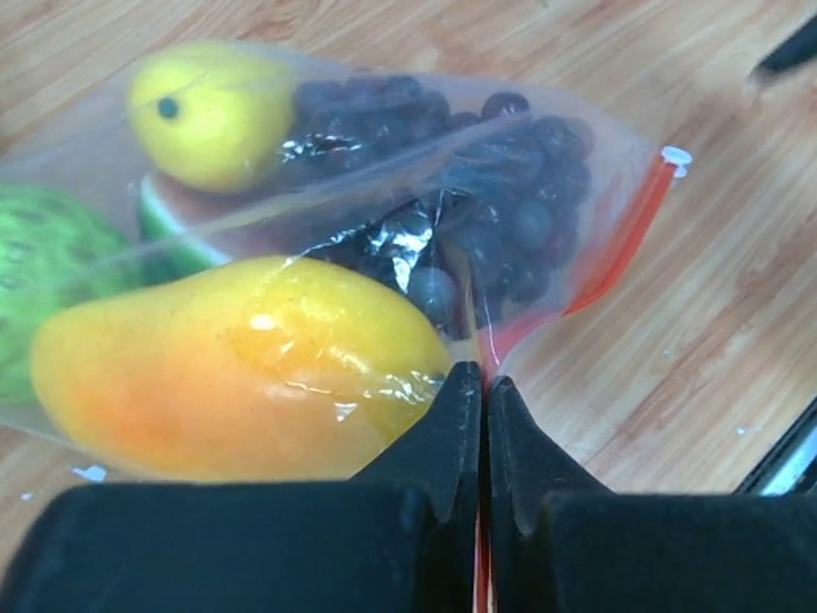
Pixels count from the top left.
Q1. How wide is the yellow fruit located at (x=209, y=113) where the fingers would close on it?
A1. Maybe 6.1 cm.

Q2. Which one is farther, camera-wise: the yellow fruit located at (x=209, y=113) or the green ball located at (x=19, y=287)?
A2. The yellow fruit, I'd say.

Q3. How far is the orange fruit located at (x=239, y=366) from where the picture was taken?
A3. It's 15.0 cm away.

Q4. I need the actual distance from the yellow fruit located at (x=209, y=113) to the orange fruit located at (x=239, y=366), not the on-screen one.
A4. Close to 12.3 cm.

